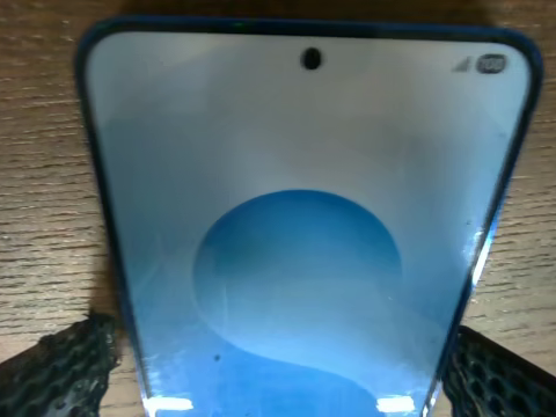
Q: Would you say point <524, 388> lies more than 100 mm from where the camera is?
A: nope
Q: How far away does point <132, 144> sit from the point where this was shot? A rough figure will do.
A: 64 mm
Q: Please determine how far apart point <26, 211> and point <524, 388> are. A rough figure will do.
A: 105 mm
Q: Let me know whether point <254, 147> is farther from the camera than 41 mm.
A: yep
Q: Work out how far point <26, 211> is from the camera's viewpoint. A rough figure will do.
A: 81 mm
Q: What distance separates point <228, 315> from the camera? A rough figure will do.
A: 82 mm
